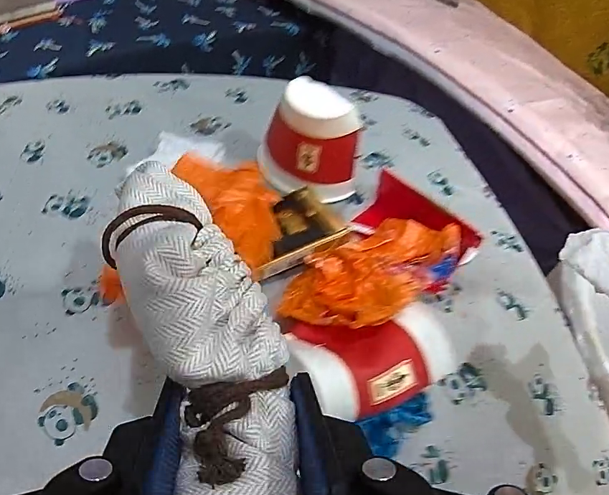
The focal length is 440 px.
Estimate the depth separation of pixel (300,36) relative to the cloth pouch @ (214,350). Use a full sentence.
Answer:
The front-to-back separation from the cloth pouch @ (214,350) back to pixel (300,36) is 679 millimeters.
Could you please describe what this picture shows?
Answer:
A gripper holds a grey herringbone cloth bundle tied with brown cord above a patterned surface scattered with red-and-white paper cups, crumpled orange wrappers and a small black-and-gold box.
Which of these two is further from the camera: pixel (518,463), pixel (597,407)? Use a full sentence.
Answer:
Comparing pixel (597,407) and pixel (518,463), the more distant object is pixel (597,407).
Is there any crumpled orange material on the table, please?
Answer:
Yes, there is crumpled orange material on the table.
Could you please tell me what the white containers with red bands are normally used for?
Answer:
They look like paper cups, which are normally used for holding drinks.
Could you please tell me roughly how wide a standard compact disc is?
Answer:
A standard compact disc is about 12 centimetres across.
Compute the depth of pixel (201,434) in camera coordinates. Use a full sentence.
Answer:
The camera sees pixel (201,434) at a depth of 96 millimeters.
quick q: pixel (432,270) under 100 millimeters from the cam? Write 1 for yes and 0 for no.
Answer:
0
